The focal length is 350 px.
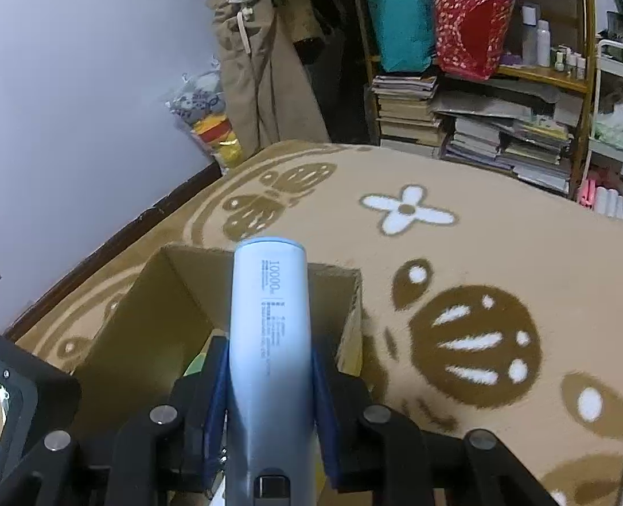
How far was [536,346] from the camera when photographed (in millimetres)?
243

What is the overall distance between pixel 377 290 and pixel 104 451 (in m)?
0.272

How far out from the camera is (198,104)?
1043 millimetres

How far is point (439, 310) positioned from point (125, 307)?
0.244 meters

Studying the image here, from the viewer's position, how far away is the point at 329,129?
118.0cm

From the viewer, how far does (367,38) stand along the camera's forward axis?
0.906 metres

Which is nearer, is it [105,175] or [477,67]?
[477,67]

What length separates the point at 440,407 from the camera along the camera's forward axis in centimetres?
23.0

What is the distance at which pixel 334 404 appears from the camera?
0.082 meters

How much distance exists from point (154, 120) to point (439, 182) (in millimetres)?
1024

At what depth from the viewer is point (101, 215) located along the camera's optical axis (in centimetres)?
104.4

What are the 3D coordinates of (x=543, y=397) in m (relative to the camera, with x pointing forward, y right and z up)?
(0.212, 0.182, -0.107)

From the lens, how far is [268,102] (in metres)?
1.061

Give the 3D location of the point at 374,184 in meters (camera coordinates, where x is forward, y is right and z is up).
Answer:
(0.438, 0.080, 0.086)

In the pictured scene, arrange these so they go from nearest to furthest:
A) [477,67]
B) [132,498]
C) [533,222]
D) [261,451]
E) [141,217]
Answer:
1. [132,498]
2. [261,451]
3. [533,222]
4. [477,67]
5. [141,217]

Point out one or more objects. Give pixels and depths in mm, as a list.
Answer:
- pale blue power bank [269, 392]: 96 mm

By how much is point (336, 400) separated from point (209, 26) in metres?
1.382

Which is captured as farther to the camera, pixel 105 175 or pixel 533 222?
pixel 105 175
